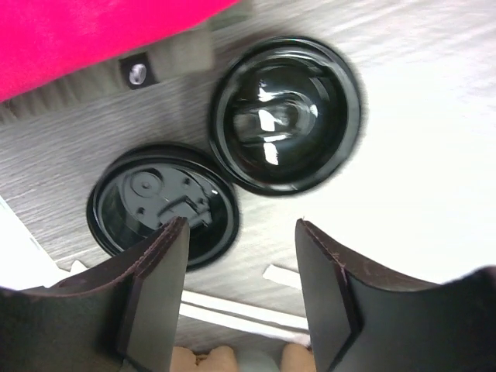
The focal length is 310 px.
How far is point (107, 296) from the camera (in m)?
0.061
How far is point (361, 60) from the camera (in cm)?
17.5
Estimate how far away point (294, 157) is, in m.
0.187
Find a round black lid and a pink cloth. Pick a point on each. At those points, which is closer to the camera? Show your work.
Round black lid: pixel (284, 123), depth ≈ 17.9 cm
Pink cloth: pixel (50, 38), depth ≈ 11.2 cm
Compare the depths: 11.2 < 17.9
Answer: pink cloth
